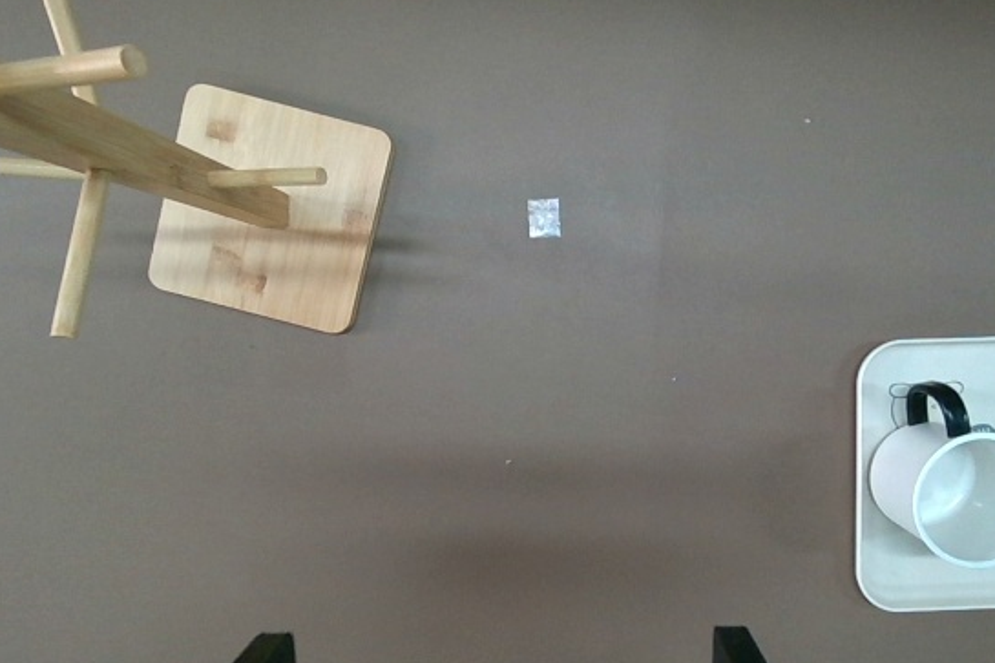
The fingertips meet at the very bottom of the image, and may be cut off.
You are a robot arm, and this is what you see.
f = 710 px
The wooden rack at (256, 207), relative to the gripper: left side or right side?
Left

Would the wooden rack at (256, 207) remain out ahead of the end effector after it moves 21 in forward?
No

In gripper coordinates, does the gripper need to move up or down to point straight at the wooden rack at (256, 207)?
Up

